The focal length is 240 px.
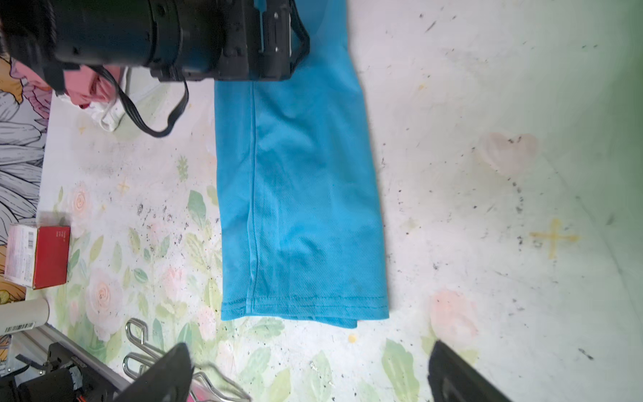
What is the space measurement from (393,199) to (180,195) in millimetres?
286

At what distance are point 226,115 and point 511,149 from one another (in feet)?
0.984

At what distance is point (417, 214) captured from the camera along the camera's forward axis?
21.8 centimetres

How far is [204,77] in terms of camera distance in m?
0.210

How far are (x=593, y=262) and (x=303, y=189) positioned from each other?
226 millimetres

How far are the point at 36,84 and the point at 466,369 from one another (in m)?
0.847

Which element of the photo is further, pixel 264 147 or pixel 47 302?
pixel 47 302

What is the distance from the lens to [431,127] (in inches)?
8.73

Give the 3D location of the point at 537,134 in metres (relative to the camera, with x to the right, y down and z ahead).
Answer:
(0.161, -0.046, 0.193)

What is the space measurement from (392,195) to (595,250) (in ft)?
0.455

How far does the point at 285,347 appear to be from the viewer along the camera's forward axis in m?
0.253

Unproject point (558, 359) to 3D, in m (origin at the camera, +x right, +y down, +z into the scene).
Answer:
(0.166, 0.104, 0.173)

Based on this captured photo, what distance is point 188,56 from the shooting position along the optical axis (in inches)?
7.00

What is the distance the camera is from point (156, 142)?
1.197 ft

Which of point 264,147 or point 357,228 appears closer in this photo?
point 357,228

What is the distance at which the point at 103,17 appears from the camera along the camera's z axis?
131 millimetres

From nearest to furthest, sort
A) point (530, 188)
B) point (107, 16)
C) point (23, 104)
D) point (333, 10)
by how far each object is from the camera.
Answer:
point (107, 16) < point (530, 188) < point (333, 10) < point (23, 104)

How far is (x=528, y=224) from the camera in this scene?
18.8 centimetres

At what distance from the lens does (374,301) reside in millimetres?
209

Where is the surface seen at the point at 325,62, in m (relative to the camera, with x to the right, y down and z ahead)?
(0.003, -0.133, 0.260)

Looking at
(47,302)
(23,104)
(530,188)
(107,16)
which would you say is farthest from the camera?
(23,104)

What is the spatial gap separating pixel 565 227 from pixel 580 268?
27 millimetres
